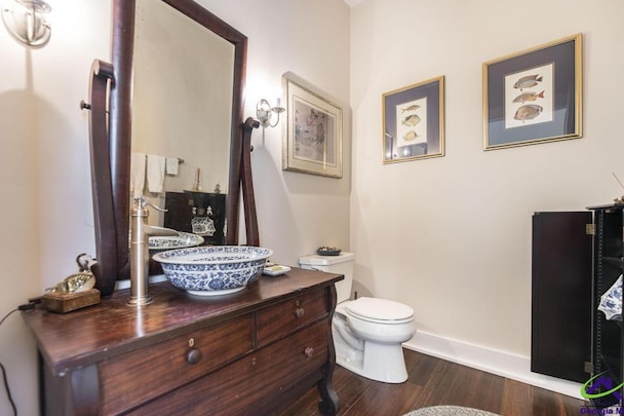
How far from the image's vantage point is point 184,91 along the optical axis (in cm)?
137

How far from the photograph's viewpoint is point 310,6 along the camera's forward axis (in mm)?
2203

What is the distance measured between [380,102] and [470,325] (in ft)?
6.33

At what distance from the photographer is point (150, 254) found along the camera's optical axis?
48.8 inches

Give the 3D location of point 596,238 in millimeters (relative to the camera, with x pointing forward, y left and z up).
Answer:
(1473, -1478, -160)

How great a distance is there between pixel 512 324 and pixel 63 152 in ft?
8.52

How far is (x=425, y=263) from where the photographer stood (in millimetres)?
2281

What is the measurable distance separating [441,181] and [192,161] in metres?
1.79

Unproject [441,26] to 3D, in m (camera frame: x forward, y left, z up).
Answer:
(2.23, -1.01, 1.41)

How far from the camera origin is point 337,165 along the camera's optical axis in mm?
2485

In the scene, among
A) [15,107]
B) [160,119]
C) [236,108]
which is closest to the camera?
[15,107]

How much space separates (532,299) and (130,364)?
6.80 feet

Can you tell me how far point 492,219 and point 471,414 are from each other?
1.20m

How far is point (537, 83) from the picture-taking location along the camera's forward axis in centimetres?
185

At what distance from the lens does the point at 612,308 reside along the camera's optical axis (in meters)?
1.30

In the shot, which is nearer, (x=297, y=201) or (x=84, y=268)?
(x=84, y=268)

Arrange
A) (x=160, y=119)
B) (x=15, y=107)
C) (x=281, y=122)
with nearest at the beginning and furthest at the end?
(x=15, y=107) → (x=160, y=119) → (x=281, y=122)

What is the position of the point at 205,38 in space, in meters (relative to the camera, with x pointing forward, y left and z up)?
(1.46, 0.53, 0.85)

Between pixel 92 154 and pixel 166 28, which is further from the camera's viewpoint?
pixel 166 28

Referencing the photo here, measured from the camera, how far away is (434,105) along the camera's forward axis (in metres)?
2.25

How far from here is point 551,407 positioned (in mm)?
1582

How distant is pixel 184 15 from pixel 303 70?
3.15 feet
